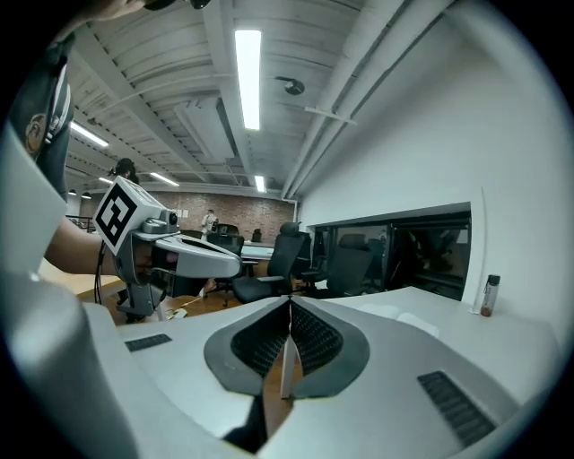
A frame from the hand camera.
[request] Depth to point column 225, row 211, please. In metres, please.
[reply] 4.48 metres
[request] Looking at this photo, is point column 208, row 149 or the book seen at column 398, row 316 farther from where the picture was taken?
[reply] Point column 208, row 149
[request] Distance of point column 389, row 154 from the lens? In metres, please.
[reply] 1.12 metres
[request] From the camera's viewpoint, is point column 215, row 117 closer in than point column 305, row 202? (Y/N)
[reply] Y
